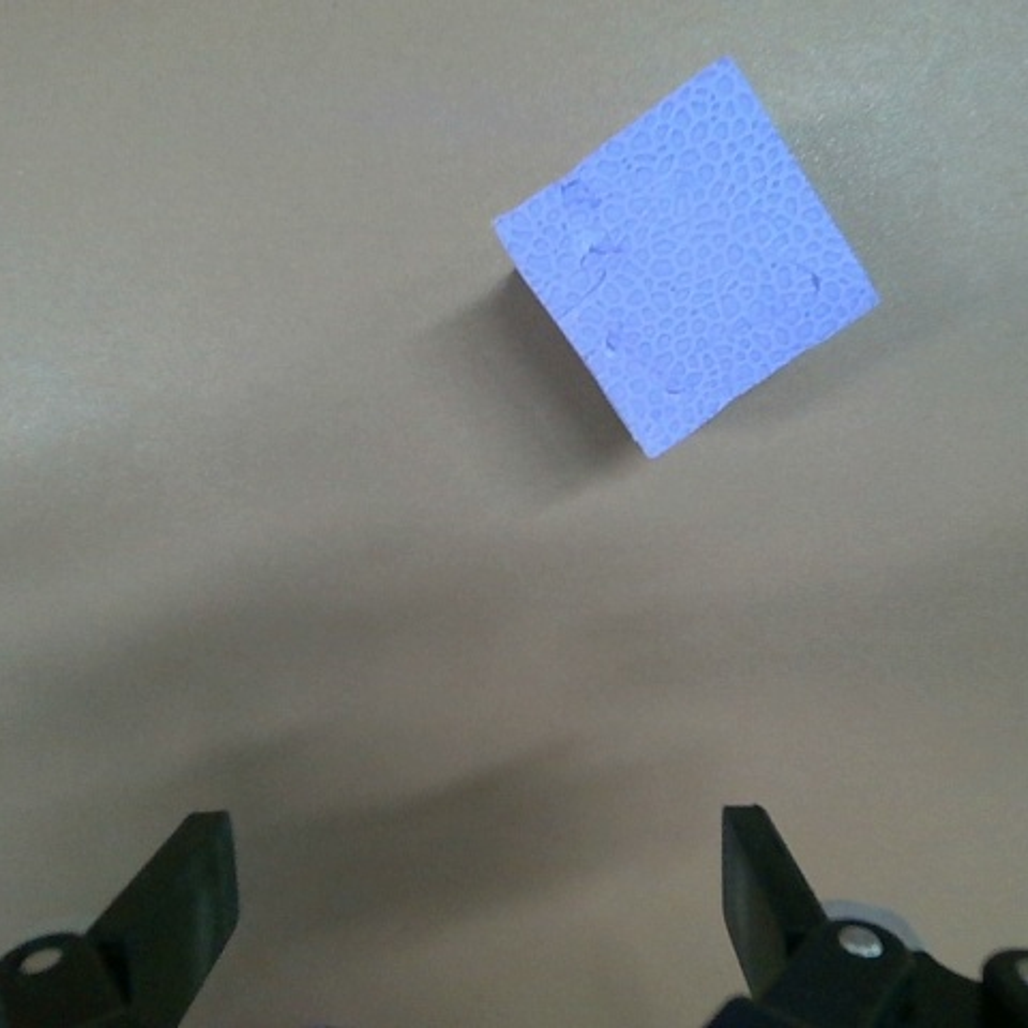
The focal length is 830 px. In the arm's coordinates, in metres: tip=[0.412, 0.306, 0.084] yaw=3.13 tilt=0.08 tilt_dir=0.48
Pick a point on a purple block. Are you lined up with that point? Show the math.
Purple block: pixel (690, 262)
Where the gripper would land: (517, 672)
Offset right in the picture ≈ 0.042 m
Offset up in the picture ≈ 0.108 m
Picture right, in the arm's axes = (cos(yaw), sin(yaw)) = (cos(3.13), sin(3.13)) = (-1.000, 0.012)
Picture up, in the arm's axes = (-sin(yaw), cos(yaw)) = (-0.012, -1.000)
Move = offset right × picture right + offset up × picture up = 0.042 × (-1.000, 0.012) + 0.108 × (-0.012, -1.000) = (-0.043, -0.107) m
Goal = tip + move = (0.412, 0.306) + (-0.043, -0.107) = (0.369, 0.199) m
Distance to move = √((-0.043)² + (-0.107)²) = 0.115 m
Lined up (within 0.02 m)? 0.115 ≥ 0.02, so no
